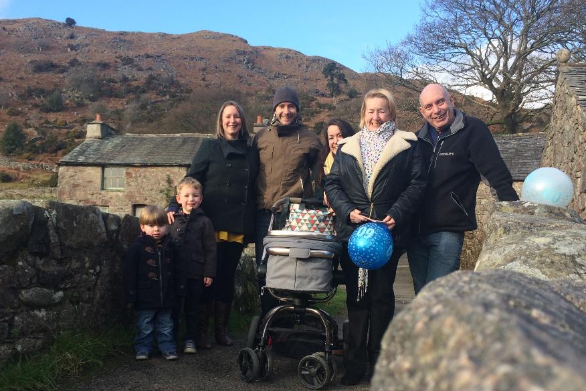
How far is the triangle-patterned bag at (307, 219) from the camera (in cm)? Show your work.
Opposite edges: (287, 220), (334, 226)
Physical span ≈ 36.2 cm
Span in pixels = √((334 - 287)² + (226 - 220)²) = 47 px
Focal length ≈ 550 px
Distance from the camera = focal length × physical span / span in pixels = 550 × 36.2 / 47 = 423.6 cm
